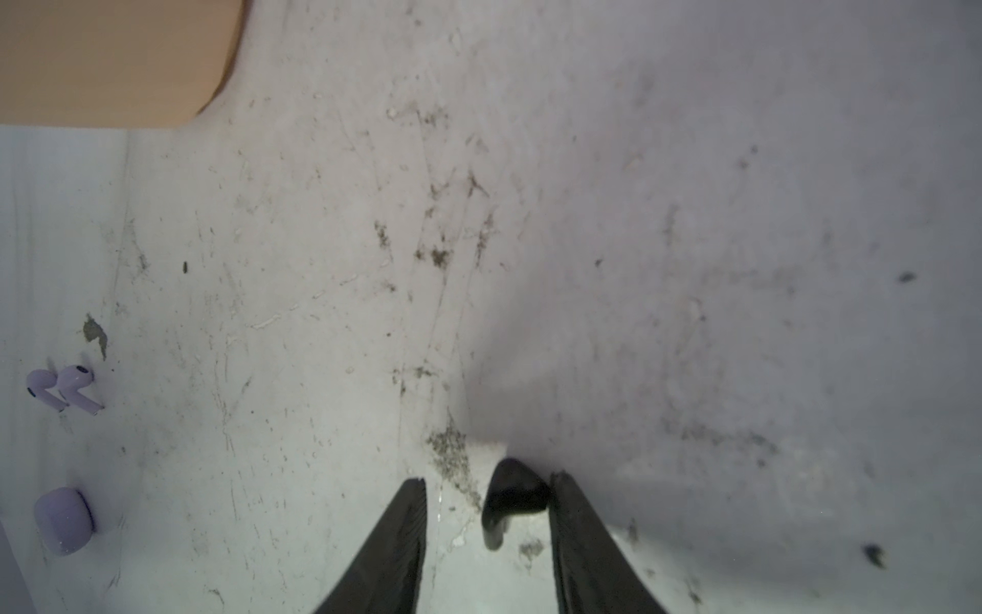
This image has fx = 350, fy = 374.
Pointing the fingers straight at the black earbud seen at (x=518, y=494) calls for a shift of 1.1 centimeters right and 0.3 centimeters down.
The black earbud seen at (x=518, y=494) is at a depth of 9.8 centimeters.
